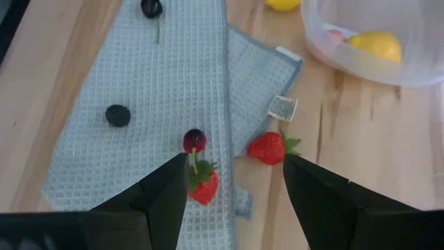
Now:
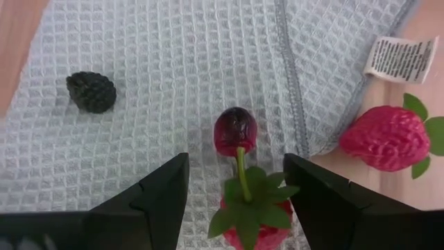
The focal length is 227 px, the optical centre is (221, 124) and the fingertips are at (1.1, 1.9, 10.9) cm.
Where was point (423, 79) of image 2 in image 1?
[290, 119]
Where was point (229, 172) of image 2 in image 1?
[190, 161]
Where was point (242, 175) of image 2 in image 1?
[194, 162]
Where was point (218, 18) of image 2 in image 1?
[191, 78]
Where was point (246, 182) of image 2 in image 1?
[195, 165]
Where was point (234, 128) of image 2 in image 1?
[193, 139]
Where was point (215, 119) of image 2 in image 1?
[184, 134]
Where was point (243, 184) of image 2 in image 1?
[194, 166]
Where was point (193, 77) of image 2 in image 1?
[175, 110]
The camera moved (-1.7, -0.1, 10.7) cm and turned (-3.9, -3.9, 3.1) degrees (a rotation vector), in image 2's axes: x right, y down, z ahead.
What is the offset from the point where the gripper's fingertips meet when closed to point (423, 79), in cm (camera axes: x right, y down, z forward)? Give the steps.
Same point in image 1: (290, 119)
Lens distortion: small
Without the rotation = (290, 119) rotated by (3.9, 3.9, -3.1) degrees = (307, 99)
Parallax in x = 307 - 423 = -116 px
Pixels from centre = 307 - 221 = 86 px
Depth = (focal length * move right - pixels from centre * move ahead) / parallax = (227 * (-1.7) - 86 * 10.7) / (-116) = (-385.9 - 920.2) / (-116) = -1306.1 / (-116) = 11.3 cm
Right of the camera ~ 10.2 cm
Down from the camera ~ -2.3 cm
From the fingertips = (right, down, depth) - fingertips = (10.2, -2.3, 11.3) - (1.1, 1.9, 10.9) = (9.1, -4.2, 0.4) cm
Is that point where the fingertips would close? no
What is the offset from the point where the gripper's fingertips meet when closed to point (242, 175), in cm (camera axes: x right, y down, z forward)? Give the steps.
Same point in image 1: (194, 162)
Lens distortion: small
Without the rotation = (194, 162) rotated by (3.9, 3.9, -3.1) degrees = (211, 147)
Parallax in x = 211 - 242 = -31 px
Pixels from centre = 211 - 221 = -10 px
Depth = (focal length * move right - pixels from centre * move ahead) / parallax = (227 * (-1.7) - (-10) * 10.7) / (-31) = (-385.9 - (-107)) / (-31) = -278.9 / (-31) = 9.0 cm
Right of the camera = (x - centre x) * depth / focal length = (242 - 221) * 9.0 / 227 = 0.8 cm
Down from the camera = (y - centre y) * depth / focal length = (175 - 124) * 9.0 / 227 = 2.0 cm
From the fingertips = (right, down, depth) - fingertips = (0.8, 2.0, 9.0) - (1.1, 1.9, 10.9) = (-0.3, 0.1, -1.9) cm
Is that point where the fingertips would close? yes
